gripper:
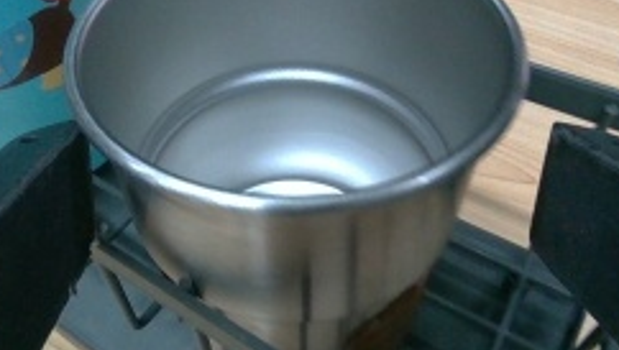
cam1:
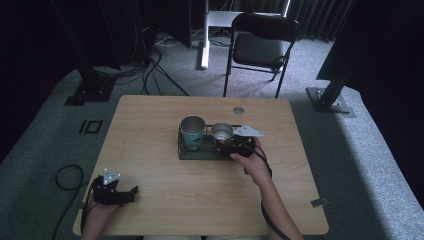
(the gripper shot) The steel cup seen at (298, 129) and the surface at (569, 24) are 23.5 centimetres apart.
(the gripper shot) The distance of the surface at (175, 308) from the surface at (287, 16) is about 7.3 centimetres.
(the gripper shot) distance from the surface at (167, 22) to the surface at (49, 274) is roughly 6.5 centimetres
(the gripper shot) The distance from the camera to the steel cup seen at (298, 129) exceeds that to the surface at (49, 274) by 6.5 centimetres.
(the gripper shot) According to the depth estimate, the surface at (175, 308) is 9.8 centimetres from the camera.
